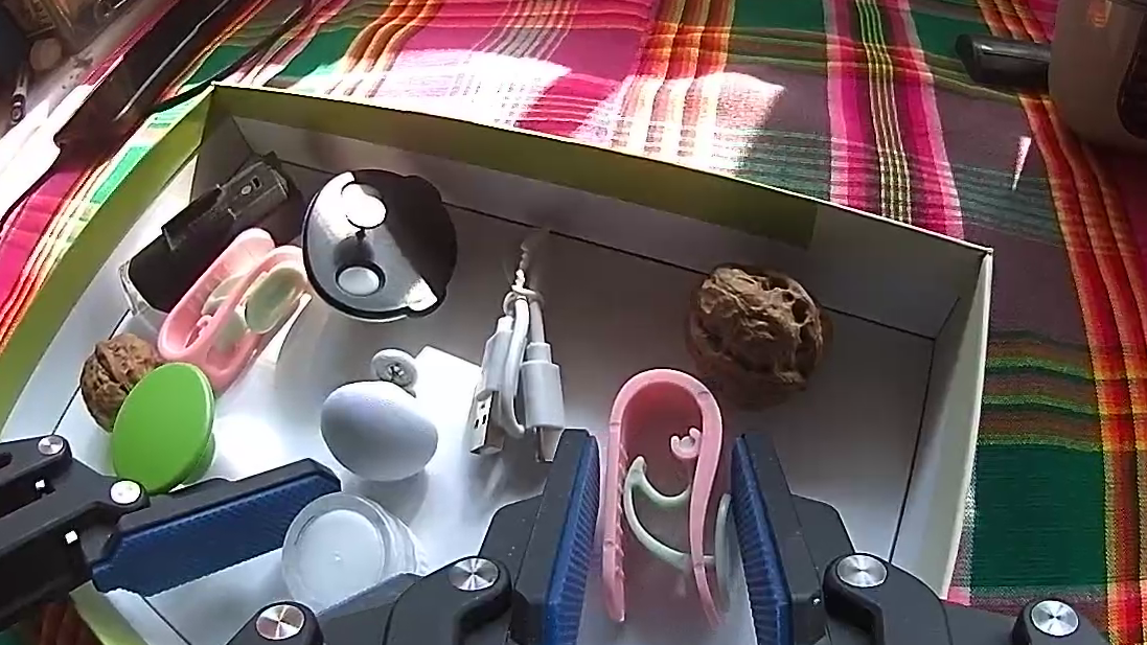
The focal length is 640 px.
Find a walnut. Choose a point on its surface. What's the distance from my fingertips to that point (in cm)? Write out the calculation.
Where the fingertips would meet: at (663, 466), depth ~ 12.9 cm
Walnut: at (758, 336), depth ~ 12.1 cm
Forward = object depth - fingertip depth = 12.1 - 12.9 = -0.8 cm
Right of the fingertips ~ 1.8 cm
Down from the fingertips ~ -2.8 cm
Straight-line distance = sqrt(forward**2 + right**2 + down**2) = sqrt((-0.8)**2 + 1.8**2 + (-2.8)**2) = 3.4 cm
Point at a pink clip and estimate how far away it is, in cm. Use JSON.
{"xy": [219, 326], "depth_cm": 14.1}
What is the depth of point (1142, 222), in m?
0.17
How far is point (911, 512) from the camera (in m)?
0.12
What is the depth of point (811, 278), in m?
0.14
